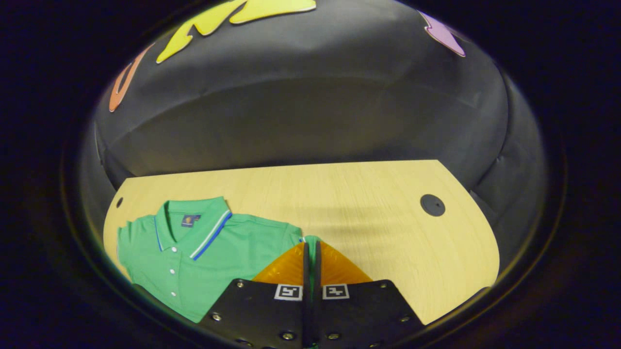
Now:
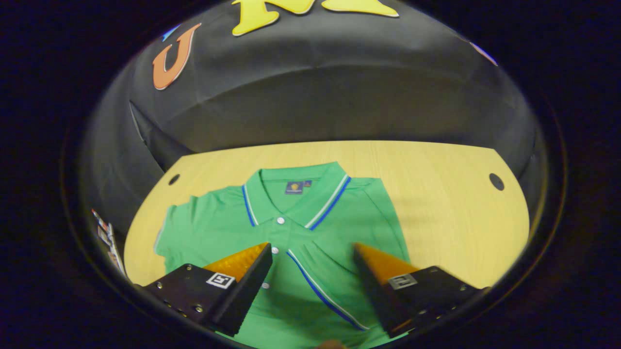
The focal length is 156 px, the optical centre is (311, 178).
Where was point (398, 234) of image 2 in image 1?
hidden
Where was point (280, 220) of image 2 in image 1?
[174, 249]
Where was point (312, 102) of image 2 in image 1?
[210, 130]
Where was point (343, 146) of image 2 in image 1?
[240, 174]
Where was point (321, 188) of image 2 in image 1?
[203, 224]
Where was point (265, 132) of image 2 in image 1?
[178, 160]
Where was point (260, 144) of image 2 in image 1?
[177, 171]
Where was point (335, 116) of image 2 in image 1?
[231, 143]
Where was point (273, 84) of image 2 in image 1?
[179, 114]
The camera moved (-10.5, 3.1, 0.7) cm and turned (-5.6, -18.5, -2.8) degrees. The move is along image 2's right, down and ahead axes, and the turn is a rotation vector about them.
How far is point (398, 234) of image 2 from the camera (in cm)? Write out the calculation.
Same point in image 1: hidden, so can't triangulate
Estimated depth ≈ 14.9 cm
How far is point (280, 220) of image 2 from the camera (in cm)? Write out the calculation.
Same point in image 1: (174, 249)
Lens distortion: too large to triangulate
Estimated depth ≈ 19.0 cm
